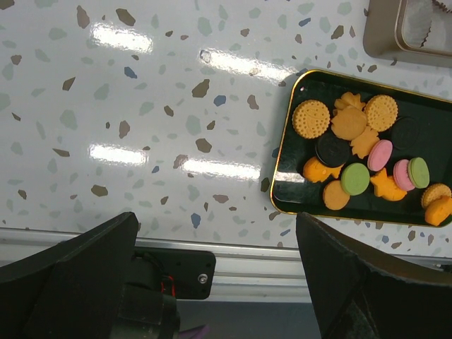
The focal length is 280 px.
Considering only width, is the dark round seen at <332, 148> too wide to pass between fingers opened to 4 inches?
a. No
b. Yes
=> a. No
Considering only horizontal position, should the dark round seen at <332, 148> be moved right or left to be centred in the frame?
a. left
b. right
=> a. left
Looking at this image, is the orange cookie seen at <311, 114> narrow enough for a gripper whose fingers open to 0.79 inches?
a. No
b. Yes
=> a. No
If the robot picked up the orange cookie seen at <311, 114> and carried it over to the dark tray seen at <294, 194>, would it move up or down in the image?
a. down
b. up
=> a. down
In the wrist camera's frame, what's the left/right, up/down and forward/back translation from the dark round seen at <332, 148> to the orange cookie seen at <311, 114>?
a. left: 1.1 inches, down: 1.6 inches and back: 0.2 inches
b. right: 1.1 inches, up: 1.6 inches and back: 0.2 inches
c. right: 1.1 inches, down: 1.6 inches and back: 0.2 inches
d. left: 1.1 inches, up: 1.6 inches and back: 0.2 inches
=> d. left: 1.1 inches, up: 1.6 inches and back: 0.2 inches
